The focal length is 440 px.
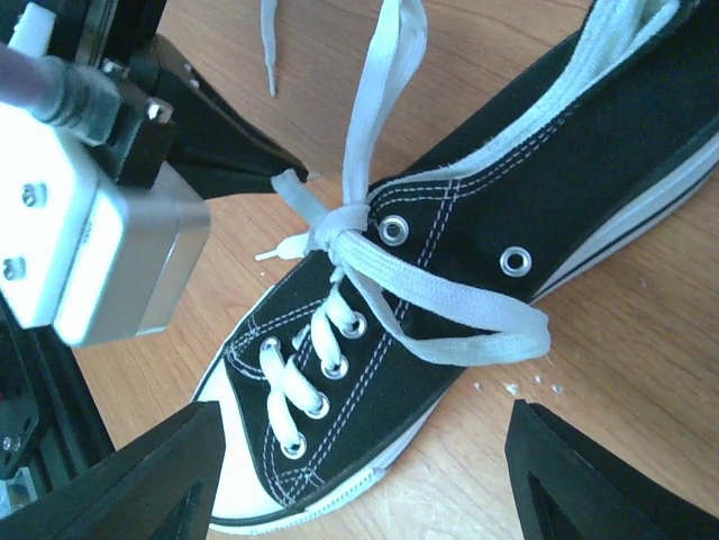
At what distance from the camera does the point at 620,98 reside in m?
0.12

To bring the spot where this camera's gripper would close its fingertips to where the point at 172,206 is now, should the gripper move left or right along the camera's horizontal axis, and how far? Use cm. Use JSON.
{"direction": "left", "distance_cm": 4.2}

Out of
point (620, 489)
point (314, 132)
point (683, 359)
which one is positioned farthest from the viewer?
point (314, 132)

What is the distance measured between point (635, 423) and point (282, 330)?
0.423ft

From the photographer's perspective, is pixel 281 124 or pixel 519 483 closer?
pixel 519 483

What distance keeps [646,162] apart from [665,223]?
1.35 inches

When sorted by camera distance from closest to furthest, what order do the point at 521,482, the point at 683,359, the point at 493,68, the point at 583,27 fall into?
the point at 521,482 → the point at 583,27 → the point at 683,359 → the point at 493,68

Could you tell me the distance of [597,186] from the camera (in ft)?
0.41

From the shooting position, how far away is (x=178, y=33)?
32.4 centimetres

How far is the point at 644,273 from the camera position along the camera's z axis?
0.472ft

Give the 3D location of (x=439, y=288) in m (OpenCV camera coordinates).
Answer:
(0.021, 0.005, 0.116)

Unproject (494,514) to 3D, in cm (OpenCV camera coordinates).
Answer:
(4.8, 8.7, 15.4)

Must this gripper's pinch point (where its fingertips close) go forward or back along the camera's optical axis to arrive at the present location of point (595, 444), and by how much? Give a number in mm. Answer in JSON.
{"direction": "back", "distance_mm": 26}

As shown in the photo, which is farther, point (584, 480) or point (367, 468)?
point (367, 468)

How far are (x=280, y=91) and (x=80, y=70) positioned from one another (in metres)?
0.18

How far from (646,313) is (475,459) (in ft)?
0.25

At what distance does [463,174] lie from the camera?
13.9 cm

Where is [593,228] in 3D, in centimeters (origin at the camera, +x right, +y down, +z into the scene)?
(6.8, -1.2, 12.8)

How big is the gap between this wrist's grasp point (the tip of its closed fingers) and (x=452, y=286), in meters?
0.04

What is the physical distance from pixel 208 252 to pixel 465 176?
175mm

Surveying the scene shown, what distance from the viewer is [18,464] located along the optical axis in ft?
1.06

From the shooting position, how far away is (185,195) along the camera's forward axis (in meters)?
0.10

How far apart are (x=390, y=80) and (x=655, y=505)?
0.12 m

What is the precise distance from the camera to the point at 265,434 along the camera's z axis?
6.30 inches

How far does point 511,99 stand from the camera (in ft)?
0.47

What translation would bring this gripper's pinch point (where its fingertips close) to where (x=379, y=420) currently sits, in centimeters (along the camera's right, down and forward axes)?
(0.6, 1.8, 5.5)

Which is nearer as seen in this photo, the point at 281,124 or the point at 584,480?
the point at 584,480
